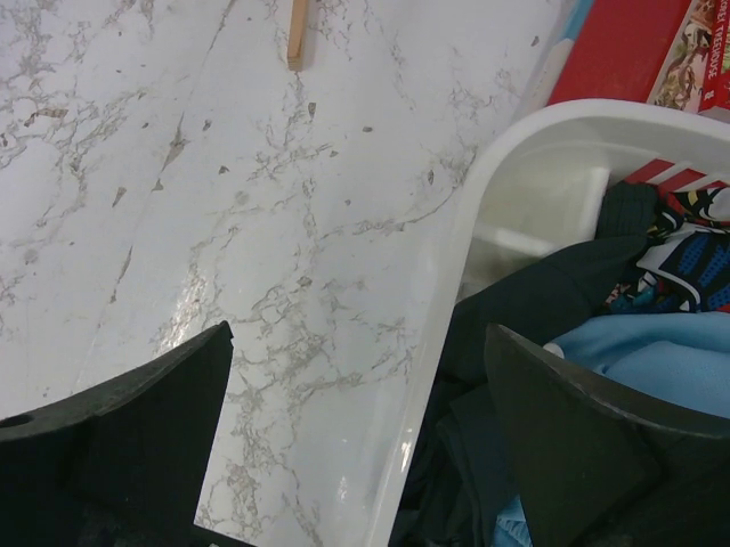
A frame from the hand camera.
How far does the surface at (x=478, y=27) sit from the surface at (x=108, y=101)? It's about 14.1in.
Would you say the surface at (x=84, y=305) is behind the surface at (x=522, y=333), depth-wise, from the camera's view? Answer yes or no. Yes
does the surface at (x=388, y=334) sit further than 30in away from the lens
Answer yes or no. No
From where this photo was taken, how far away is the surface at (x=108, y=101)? Its depth is about 16.2in.
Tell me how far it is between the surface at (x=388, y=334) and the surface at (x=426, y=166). About 6.3in apart.
